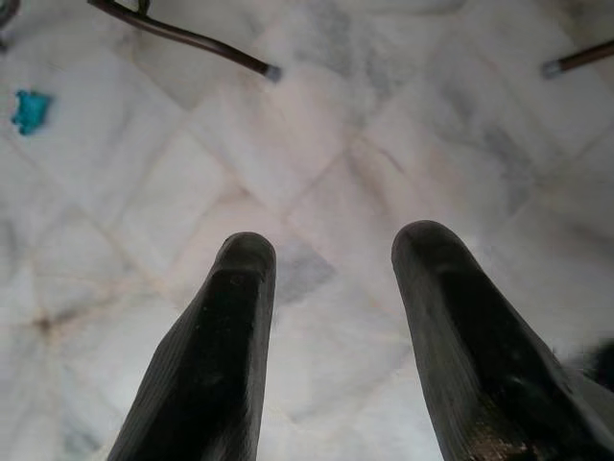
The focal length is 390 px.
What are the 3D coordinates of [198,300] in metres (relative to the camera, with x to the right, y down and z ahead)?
(-0.020, 0.012, 0.070)

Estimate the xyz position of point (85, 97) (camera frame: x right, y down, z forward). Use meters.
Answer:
(-0.465, -0.278, 0.799)

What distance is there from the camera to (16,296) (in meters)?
0.799

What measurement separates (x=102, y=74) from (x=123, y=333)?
0.526m

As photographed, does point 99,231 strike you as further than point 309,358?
Yes

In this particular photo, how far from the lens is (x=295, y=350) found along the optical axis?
2.185 ft

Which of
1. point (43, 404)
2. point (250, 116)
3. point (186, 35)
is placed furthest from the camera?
point (43, 404)

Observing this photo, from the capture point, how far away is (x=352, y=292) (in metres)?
0.653

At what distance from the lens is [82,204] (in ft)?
2.576

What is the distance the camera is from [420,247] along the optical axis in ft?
0.290

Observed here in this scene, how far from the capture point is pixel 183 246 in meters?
0.723

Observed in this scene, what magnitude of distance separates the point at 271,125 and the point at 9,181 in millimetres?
581

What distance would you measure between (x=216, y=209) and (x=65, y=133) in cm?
38.4

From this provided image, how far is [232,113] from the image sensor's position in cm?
71.5

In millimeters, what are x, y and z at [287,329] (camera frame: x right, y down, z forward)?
(-41, 168, 670)

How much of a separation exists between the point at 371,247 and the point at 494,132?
0.895 feet

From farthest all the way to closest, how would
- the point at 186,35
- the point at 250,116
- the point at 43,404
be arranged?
the point at 43,404
the point at 250,116
the point at 186,35

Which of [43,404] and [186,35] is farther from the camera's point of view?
[43,404]

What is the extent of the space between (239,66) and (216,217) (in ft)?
0.926

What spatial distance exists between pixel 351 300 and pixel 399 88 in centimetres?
36.4

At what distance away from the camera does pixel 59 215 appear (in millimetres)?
793

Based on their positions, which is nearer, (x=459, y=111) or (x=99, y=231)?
(x=459, y=111)

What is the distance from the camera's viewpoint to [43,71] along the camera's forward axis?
814 mm
